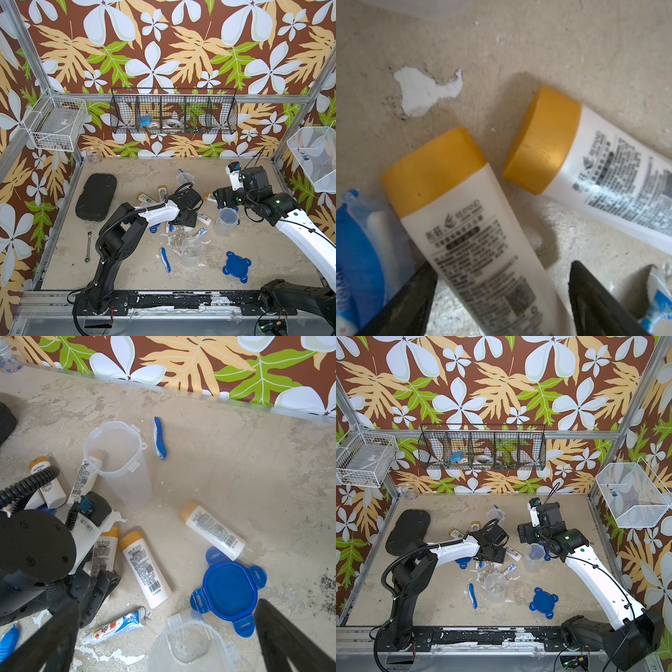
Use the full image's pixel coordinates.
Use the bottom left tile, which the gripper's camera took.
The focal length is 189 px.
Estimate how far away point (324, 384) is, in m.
0.39
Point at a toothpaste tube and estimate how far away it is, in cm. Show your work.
Position in the image: (116, 626)
Opposite edges: (83, 644), (145, 615)
Apparent size = sqrt((145 - 83)**2 + (644 - 615)**2) = 68 px
True size ~ 10.2 cm
Depth = focal length * true size / apparent size = 189 * 10.2 / 68 = 28.3 cm
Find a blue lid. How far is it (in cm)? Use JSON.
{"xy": [229, 591], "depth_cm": 30.6}
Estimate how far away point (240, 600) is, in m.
0.30
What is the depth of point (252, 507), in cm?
35.9
